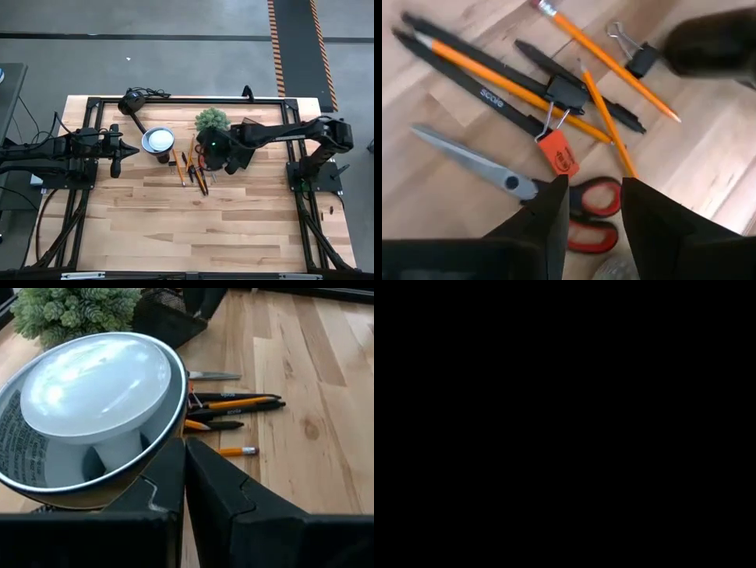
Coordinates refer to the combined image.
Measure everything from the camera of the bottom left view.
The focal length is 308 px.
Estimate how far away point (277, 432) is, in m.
0.370
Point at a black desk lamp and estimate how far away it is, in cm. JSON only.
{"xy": [89, 407], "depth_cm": 16.7}
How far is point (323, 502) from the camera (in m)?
0.305
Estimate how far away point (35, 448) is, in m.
0.216
